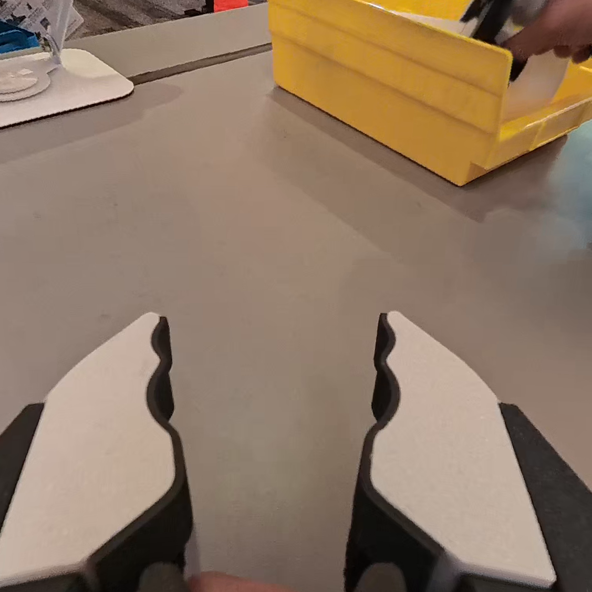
Query: camera-to-white stand at x=2, y=88 minus camera-to-yellow bin at x=390, y=71? I need it in inches.
Result: 2.4 in
Query: The grey table at x=237, y=224 is further than the point at x=28, y=270 by how much? I need it in inches.
Result: 2.0 in
Query: what is distance of the point at x=583, y=58 to the camera
I need it in inches.
Result: 15.0 in
Query: Which is nearest the camera out of the point at x=247, y=589 and the point at x=258, y=298?
Result: the point at x=247, y=589
